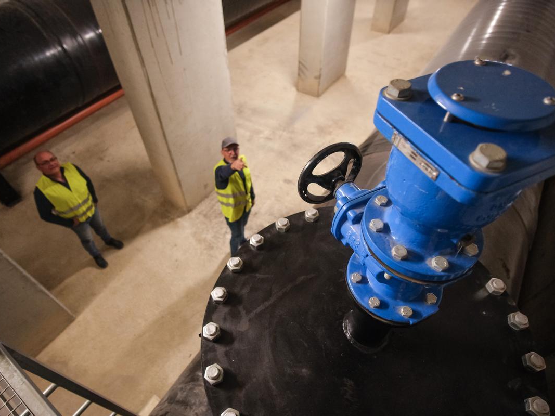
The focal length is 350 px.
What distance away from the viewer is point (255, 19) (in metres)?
5.66

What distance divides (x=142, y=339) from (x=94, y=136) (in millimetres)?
2498

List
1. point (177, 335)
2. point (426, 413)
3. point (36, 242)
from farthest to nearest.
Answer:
point (36, 242)
point (177, 335)
point (426, 413)

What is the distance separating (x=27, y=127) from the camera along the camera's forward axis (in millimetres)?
2869

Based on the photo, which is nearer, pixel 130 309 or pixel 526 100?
pixel 526 100

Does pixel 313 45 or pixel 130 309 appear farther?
pixel 313 45

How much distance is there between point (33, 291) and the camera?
212 cm

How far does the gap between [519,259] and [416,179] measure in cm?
111

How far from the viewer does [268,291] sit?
0.99 metres

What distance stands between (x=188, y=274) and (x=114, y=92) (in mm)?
2755

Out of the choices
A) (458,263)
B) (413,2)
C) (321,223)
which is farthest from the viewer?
(413,2)

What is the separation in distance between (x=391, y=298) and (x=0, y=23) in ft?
10.7

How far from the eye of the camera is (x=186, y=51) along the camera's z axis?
2.27 meters

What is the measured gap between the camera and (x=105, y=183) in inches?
134

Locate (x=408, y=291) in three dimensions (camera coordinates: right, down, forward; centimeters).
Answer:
(30, 19, 80)

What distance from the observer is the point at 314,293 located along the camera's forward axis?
0.99 m

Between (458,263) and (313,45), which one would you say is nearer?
(458,263)

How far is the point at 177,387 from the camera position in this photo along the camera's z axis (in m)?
1.18

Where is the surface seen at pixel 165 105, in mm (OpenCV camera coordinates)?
(-745, -680, 2326)

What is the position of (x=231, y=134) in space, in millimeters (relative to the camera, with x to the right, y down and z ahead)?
(-410, -649, 3092)

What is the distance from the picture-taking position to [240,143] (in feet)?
12.1

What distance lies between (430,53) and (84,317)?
516cm

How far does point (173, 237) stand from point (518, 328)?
2.54m
